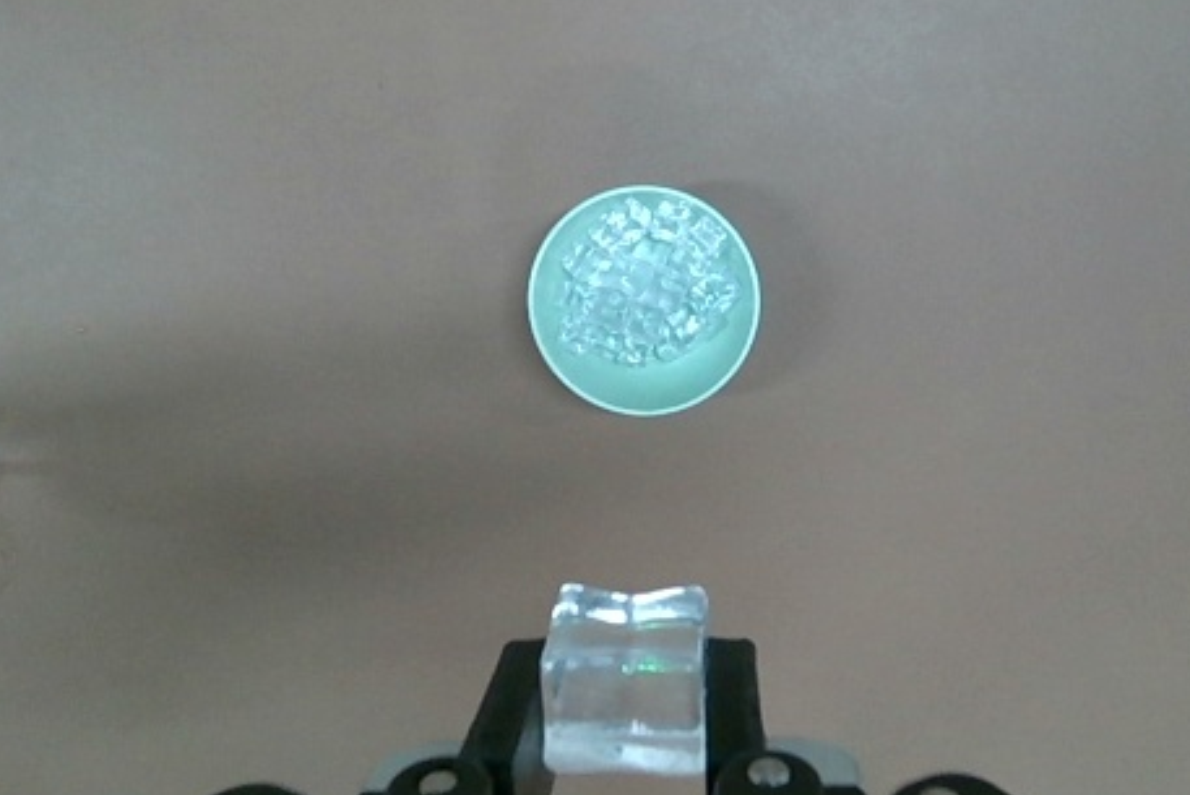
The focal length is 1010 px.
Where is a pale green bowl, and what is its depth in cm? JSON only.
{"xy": [662, 387], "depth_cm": 60.6}
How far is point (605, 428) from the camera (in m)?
0.651
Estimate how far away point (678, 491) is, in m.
0.657
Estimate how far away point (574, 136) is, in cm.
62.0
